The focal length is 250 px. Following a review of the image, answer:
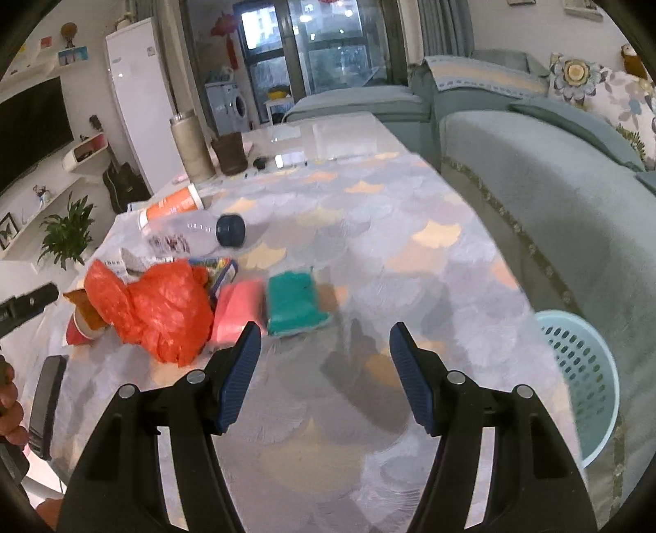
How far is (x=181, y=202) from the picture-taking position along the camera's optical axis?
1.185 ft

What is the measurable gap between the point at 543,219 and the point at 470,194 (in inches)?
16.43

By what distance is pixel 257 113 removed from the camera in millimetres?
3205

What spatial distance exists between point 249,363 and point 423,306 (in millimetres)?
145

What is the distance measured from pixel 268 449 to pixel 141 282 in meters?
0.16

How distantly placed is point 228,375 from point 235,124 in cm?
357.3

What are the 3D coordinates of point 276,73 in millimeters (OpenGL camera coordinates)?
(-733, 2735, -2756)

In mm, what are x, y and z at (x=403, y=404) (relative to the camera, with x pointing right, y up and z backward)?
(48, -87, -139)

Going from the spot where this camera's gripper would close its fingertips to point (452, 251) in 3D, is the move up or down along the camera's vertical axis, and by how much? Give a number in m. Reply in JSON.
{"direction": "up", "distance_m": 0.052}

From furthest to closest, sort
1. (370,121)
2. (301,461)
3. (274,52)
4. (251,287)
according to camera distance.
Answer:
(274,52)
(370,121)
(251,287)
(301,461)

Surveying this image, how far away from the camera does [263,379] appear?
16.7cm

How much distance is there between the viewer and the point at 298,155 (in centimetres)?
54.3

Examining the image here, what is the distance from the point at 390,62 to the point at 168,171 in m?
2.27

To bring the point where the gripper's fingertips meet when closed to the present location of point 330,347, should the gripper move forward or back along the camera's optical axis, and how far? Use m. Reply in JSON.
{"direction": "forward", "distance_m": 0.051}

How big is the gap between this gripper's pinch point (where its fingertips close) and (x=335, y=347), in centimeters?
5.6

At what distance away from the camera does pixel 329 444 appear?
127 mm

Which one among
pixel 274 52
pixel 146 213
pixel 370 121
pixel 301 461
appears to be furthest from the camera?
pixel 274 52

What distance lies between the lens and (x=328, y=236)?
282 mm

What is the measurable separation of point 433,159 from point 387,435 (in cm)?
133.5

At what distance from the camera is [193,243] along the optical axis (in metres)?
0.27

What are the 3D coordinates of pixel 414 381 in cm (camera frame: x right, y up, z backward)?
(3.2, -4.2, -8.3)

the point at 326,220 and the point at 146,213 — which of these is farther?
the point at 146,213

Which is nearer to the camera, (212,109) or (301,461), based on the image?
(301,461)

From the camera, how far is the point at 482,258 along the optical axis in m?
0.22

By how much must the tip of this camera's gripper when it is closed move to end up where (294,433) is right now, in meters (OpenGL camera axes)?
(-0.023, -0.069, -0.005)

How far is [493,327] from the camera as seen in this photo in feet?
0.54

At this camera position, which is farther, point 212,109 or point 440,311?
point 212,109
